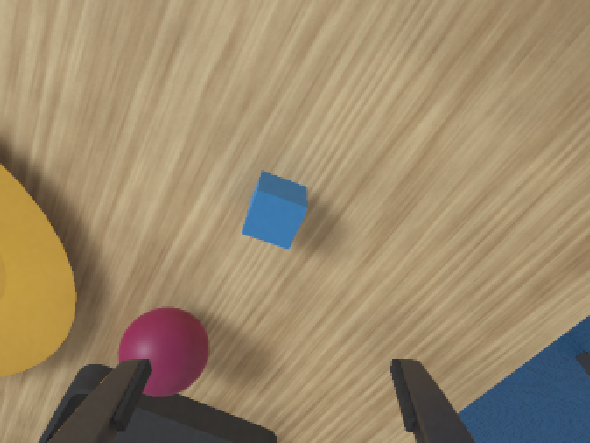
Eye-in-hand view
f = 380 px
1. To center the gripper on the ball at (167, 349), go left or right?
Left.
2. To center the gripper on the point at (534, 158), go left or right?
Right.
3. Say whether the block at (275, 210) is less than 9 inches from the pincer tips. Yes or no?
Yes.
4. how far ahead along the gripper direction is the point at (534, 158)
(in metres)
0.128 metres.
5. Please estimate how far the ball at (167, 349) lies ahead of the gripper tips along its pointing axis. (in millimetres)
85 millimetres.
